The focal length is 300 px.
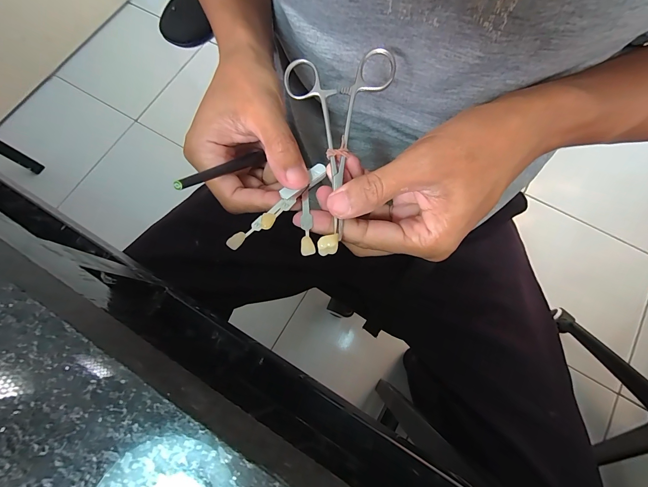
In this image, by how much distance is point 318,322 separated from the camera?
0.80m

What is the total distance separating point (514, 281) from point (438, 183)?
0.28 m

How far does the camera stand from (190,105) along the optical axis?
1252mm

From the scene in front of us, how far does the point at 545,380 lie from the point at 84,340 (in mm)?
415

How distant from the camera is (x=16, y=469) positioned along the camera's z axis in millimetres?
72

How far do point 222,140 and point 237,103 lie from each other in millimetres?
25

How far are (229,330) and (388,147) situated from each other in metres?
0.21

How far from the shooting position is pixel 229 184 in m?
0.19

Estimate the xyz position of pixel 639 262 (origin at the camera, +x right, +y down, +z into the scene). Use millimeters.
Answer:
(921, 55, 883)

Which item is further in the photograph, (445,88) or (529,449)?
(529,449)

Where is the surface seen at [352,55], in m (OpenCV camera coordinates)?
(0.021, -0.143, 0.230)

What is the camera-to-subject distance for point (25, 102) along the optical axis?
1038 mm

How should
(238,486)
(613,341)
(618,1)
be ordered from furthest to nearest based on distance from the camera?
1. (613,341)
2. (618,1)
3. (238,486)

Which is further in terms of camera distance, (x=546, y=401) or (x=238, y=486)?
(x=546, y=401)

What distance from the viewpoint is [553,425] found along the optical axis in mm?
308

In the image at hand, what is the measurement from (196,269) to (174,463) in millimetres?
336

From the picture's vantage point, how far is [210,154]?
192 millimetres

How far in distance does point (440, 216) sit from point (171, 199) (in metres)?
1.31

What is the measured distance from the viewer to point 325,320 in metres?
0.80

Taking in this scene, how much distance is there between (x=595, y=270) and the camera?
0.95 m

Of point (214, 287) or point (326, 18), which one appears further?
point (214, 287)

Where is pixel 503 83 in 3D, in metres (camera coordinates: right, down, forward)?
(0.117, -0.104, 0.197)

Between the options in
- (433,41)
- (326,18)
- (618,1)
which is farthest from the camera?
(326,18)
